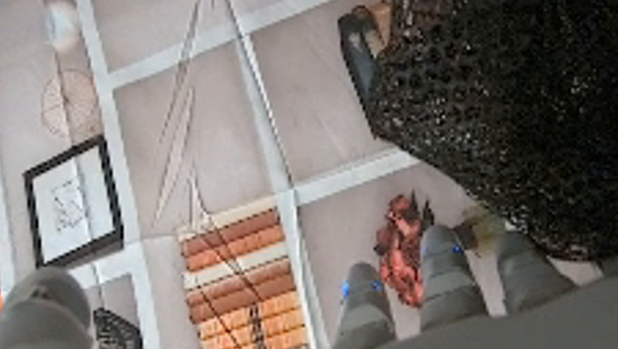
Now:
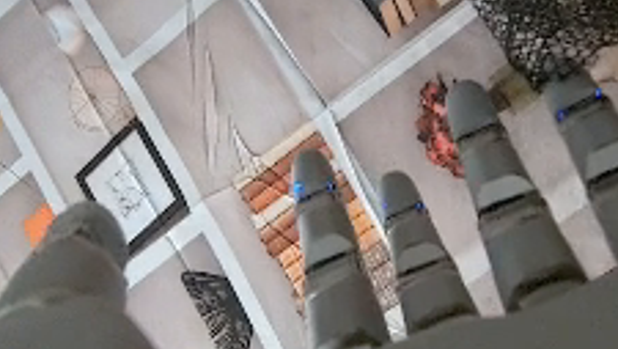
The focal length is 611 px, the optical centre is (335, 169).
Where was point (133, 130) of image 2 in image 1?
[94, 146]
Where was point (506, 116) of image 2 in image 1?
[471, 256]
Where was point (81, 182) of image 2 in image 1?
[26, 180]
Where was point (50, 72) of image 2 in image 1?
[33, 63]
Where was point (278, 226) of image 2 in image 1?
[208, 293]
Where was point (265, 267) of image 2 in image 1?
[181, 331]
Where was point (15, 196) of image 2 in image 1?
out of view
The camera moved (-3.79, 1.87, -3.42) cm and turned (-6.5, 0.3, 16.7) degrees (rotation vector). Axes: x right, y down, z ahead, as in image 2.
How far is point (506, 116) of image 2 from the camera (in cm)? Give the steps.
Same point in image 1: (471, 256)
Lens distortion: small, but non-square pixels can throw off triangulation
Depth by eye ≈ 56.7 cm
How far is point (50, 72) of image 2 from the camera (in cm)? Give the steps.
Same point in image 1: (33, 63)
Lens distortion: small, but non-square pixels can throw off triangulation
Depth by eye ≈ 68.4 cm
